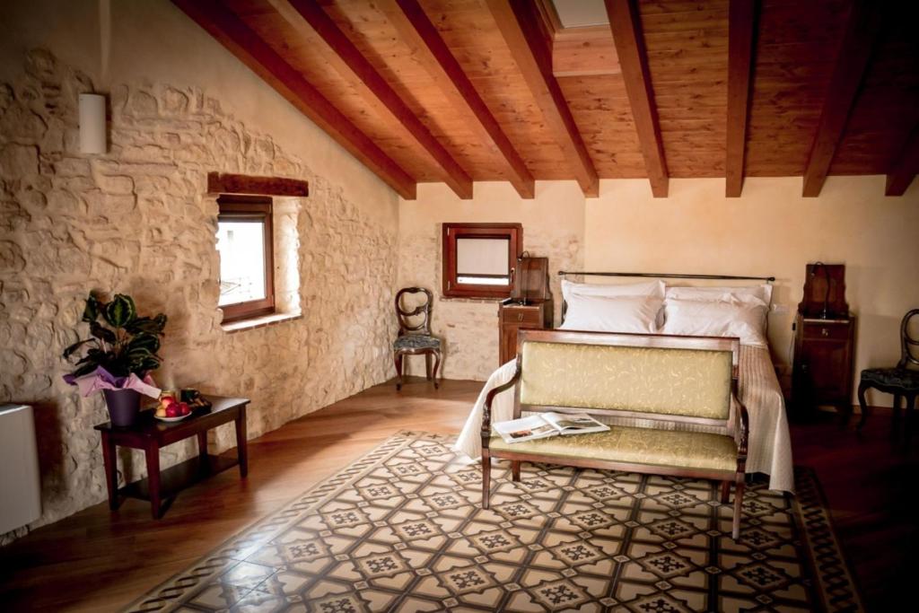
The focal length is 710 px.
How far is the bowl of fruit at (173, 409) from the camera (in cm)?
393.0
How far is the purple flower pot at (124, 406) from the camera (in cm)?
385.7
